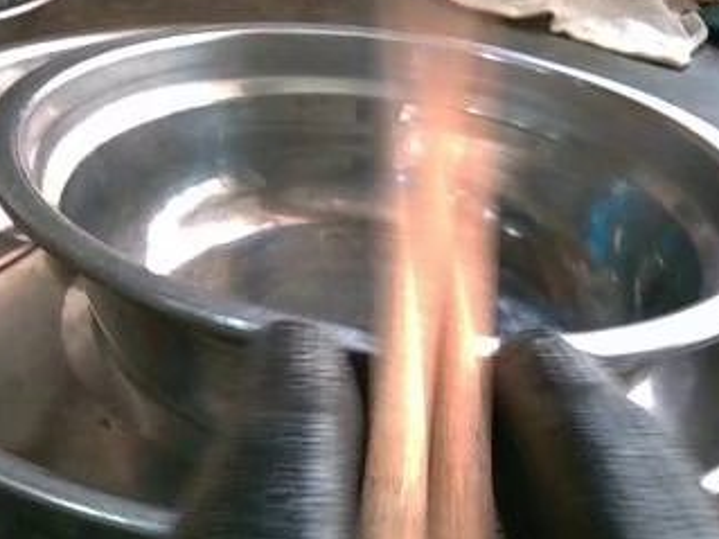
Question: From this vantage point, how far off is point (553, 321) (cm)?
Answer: It's about 19 cm away.

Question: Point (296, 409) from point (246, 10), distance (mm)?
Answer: Straight line: 336 mm.

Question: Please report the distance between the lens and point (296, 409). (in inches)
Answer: Point (296, 409) sits about 3 in away.

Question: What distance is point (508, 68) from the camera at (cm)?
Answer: Depth: 22 cm.

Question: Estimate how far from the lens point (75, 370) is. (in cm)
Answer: Roughly 17 cm.

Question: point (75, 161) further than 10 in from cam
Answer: no

